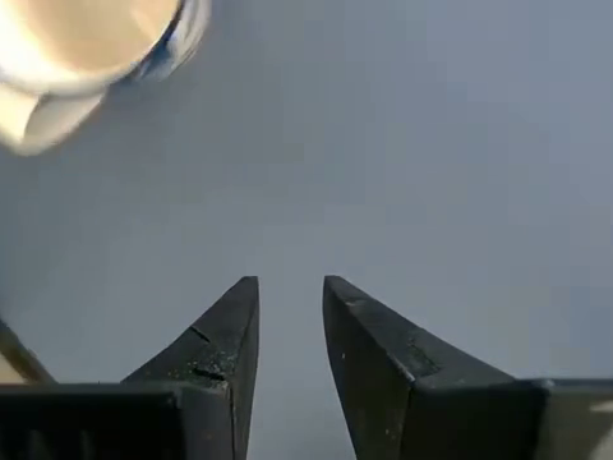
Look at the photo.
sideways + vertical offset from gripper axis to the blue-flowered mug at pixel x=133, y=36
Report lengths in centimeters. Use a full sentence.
In the gripper's own frame, pointing the fingers straight at the blue-flowered mug at pixel x=133, y=36 calls for a shift of 7.8cm to the left and 7.5cm up.

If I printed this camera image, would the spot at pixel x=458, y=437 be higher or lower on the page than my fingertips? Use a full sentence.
The spot at pixel x=458, y=437 is lower in the camera image.

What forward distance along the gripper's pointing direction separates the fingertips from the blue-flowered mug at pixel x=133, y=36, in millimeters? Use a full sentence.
The forward offset of the blue-flowered mug at pixel x=133, y=36 from the gripper's fingertips along the tool axis is 137mm.

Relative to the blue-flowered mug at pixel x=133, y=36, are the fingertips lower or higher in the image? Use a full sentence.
The fingertips are lower in the image.

